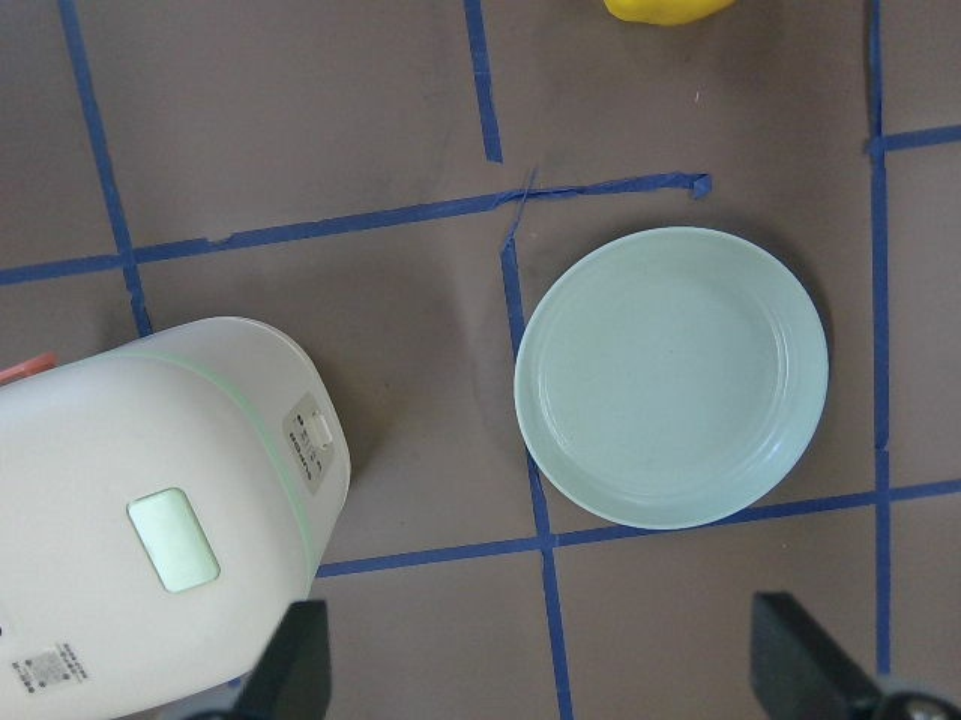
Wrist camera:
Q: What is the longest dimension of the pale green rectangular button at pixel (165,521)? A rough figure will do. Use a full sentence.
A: The estimate for the length of the pale green rectangular button at pixel (165,521) is 0.04 m.
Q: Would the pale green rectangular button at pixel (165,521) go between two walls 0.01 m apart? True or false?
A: False.
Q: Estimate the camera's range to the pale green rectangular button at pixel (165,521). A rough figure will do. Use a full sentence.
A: From where the picture was taken, the pale green rectangular button at pixel (165,521) is about 0.29 m away.
